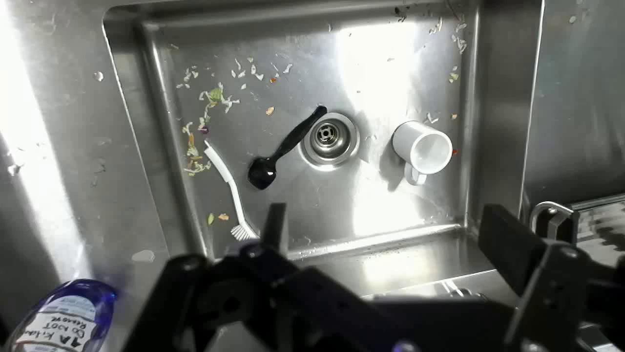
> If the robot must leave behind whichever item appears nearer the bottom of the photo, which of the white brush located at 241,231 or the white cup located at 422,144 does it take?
the white cup
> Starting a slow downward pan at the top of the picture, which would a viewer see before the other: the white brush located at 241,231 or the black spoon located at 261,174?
the black spoon
